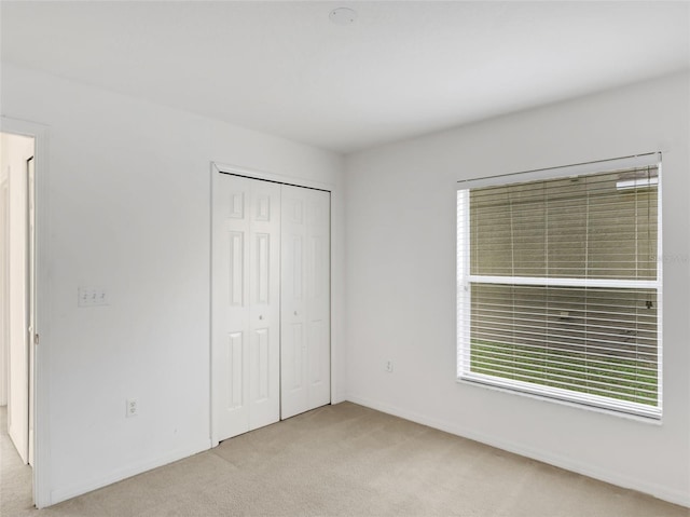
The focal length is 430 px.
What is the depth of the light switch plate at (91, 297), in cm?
260.2
